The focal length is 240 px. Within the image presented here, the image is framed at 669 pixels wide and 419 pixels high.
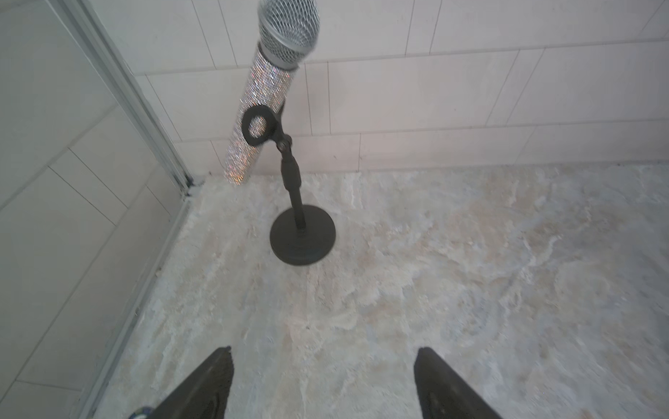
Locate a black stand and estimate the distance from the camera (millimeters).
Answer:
[302,235], 392 millimeters

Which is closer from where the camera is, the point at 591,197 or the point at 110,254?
the point at 110,254

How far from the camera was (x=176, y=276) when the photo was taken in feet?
1.218

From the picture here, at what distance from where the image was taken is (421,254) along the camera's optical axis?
37.6 centimetres

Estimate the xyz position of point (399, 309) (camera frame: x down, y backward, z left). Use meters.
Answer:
(0.127, -0.327, -0.086)

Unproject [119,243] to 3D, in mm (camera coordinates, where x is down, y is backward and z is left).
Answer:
(50, -369, 341)

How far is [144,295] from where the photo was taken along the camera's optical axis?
1.205ft

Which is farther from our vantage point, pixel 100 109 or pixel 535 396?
pixel 100 109

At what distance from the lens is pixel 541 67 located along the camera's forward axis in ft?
1.387

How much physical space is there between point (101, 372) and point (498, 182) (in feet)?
2.224

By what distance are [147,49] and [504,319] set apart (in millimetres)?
638

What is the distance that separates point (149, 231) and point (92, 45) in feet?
0.897

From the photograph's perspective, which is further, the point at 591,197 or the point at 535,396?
the point at 591,197

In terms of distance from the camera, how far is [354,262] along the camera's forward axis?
0.372 m

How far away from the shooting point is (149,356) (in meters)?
0.302

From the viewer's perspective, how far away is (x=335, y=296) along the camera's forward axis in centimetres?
34.1

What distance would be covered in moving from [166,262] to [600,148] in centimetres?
83.8

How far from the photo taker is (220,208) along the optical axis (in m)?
0.451
